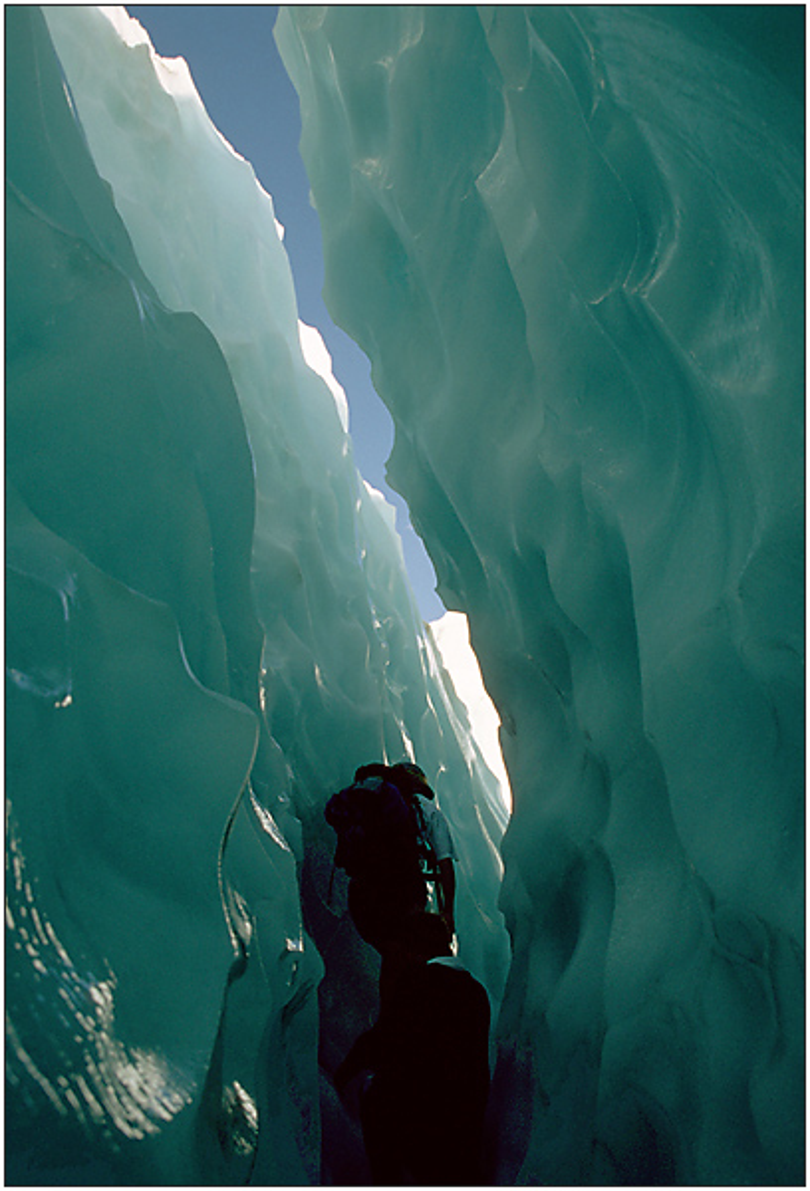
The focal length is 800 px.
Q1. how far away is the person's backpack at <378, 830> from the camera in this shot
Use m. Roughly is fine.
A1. About 2.84 meters.

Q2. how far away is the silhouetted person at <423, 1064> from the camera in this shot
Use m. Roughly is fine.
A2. About 2.32 meters.

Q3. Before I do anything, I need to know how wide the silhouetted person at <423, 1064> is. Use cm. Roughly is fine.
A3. About 43 centimeters.

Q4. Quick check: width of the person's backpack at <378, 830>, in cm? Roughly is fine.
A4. 32 centimeters or so.

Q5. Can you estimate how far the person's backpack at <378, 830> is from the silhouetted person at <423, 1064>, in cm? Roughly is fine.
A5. Somewhere around 76 centimeters.

